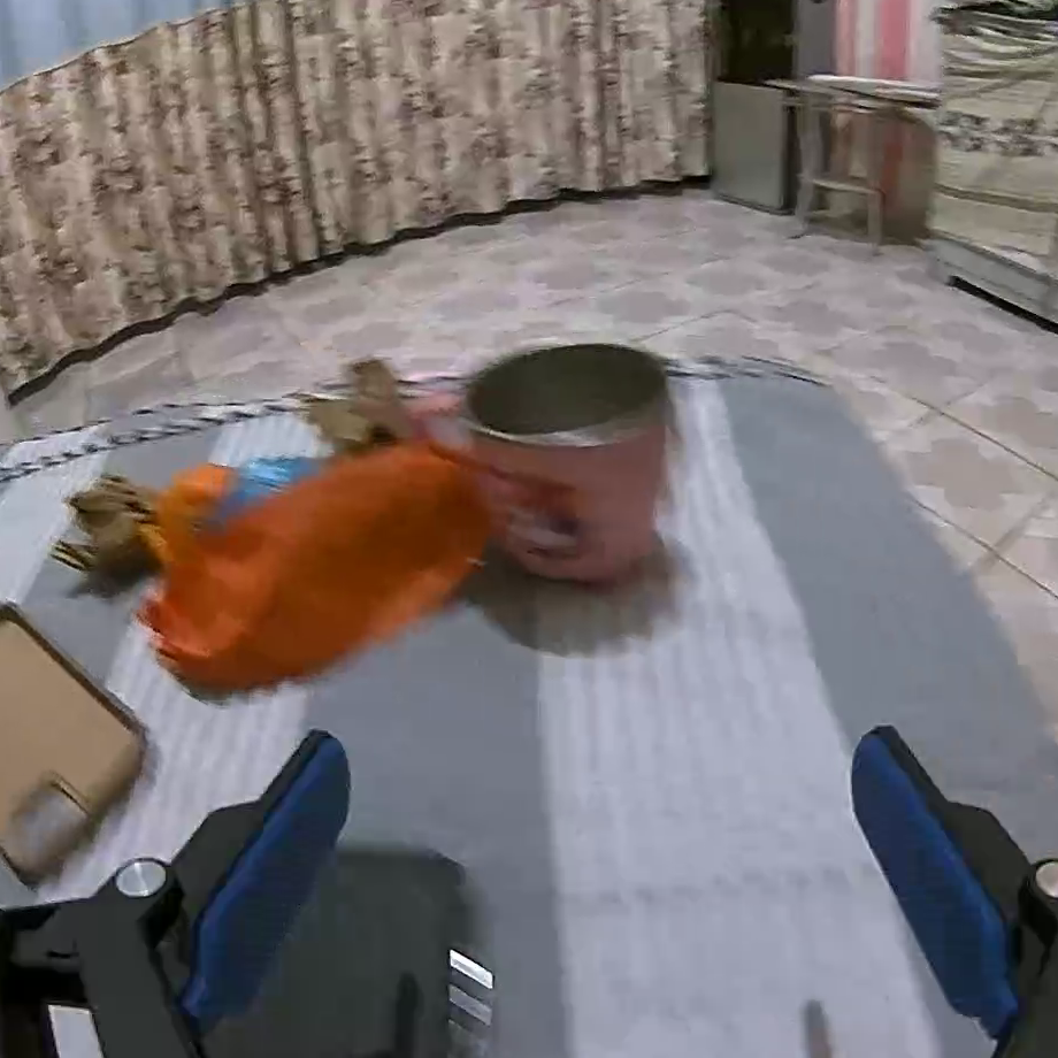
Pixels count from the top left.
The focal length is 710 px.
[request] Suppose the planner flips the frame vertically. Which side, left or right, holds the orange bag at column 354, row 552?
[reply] left
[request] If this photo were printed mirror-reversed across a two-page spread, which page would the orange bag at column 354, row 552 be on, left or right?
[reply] right
